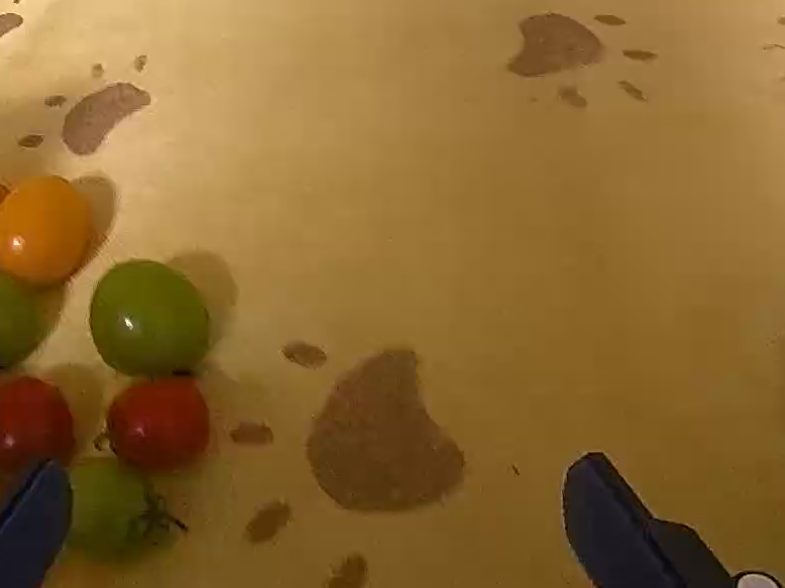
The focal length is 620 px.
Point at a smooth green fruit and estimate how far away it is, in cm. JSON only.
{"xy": [147, 313], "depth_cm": 16.1}
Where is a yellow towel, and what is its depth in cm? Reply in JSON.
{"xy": [518, 166], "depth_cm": 18.6}
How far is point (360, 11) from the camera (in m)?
0.253
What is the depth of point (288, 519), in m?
0.144
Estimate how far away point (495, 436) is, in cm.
14.3
